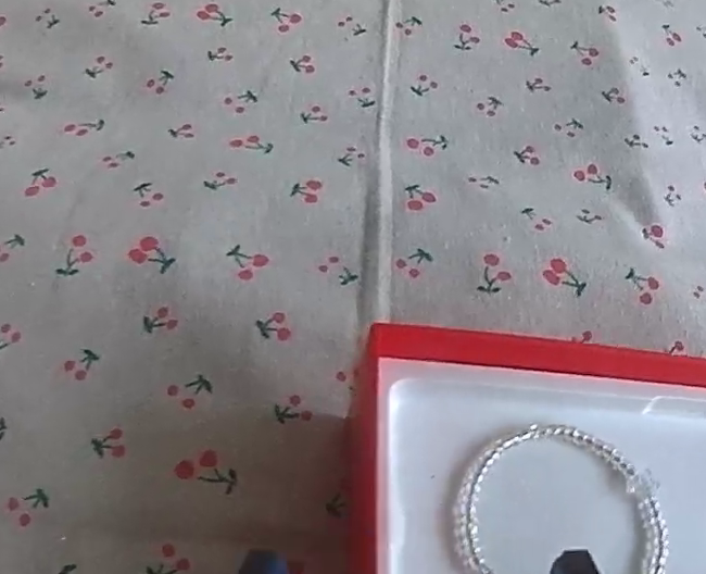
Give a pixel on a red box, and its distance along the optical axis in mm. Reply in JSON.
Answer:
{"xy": [372, 499], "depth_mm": 149}

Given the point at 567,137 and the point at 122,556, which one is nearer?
the point at 122,556

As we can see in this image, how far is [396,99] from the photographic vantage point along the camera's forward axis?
0.307 m

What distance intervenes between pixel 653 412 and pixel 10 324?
218 mm

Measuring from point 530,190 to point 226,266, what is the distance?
0.441ft

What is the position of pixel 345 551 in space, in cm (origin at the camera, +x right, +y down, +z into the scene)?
(-0.3, 7.8, 18.7)

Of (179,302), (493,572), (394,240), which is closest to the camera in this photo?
(493,572)

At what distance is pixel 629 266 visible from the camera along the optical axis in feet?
0.839

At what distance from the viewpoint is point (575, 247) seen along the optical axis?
0.849 ft

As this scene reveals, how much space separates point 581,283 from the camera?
0.819 feet

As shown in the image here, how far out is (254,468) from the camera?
0.643ft

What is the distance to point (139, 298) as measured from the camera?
0.741ft

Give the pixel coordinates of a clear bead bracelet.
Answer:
(482, 494)

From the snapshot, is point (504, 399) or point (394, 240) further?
point (394, 240)

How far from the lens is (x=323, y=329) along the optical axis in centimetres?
22.8

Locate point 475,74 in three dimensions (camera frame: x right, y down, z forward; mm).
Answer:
(58, -107, 317)

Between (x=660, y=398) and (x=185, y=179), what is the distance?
19.2cm

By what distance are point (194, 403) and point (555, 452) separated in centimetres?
11.2

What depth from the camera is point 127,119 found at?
0.283m
